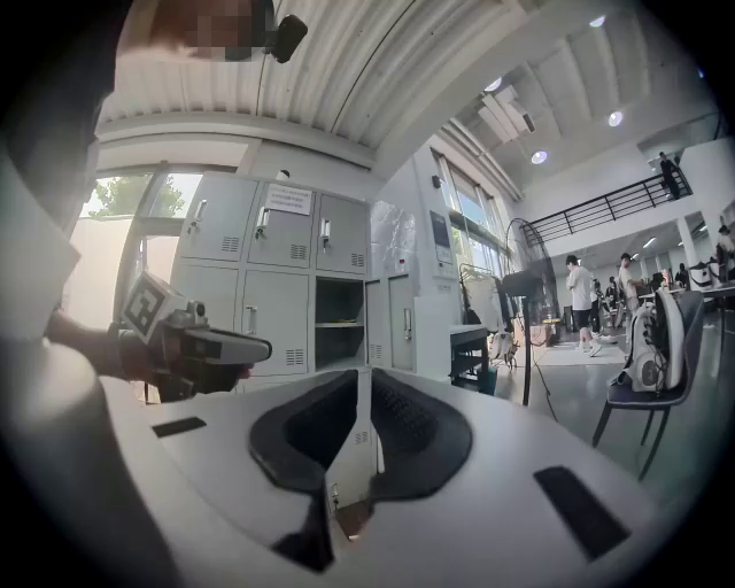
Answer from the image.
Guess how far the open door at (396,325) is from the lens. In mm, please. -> Looks like 733 mm.
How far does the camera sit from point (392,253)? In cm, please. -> About 108.4 cm from the camera.
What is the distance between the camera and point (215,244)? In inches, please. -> I'd say 22.4 in.
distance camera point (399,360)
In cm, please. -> 70.2 cm, roughly.
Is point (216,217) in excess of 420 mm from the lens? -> Yes.
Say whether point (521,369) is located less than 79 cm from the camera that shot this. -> No.
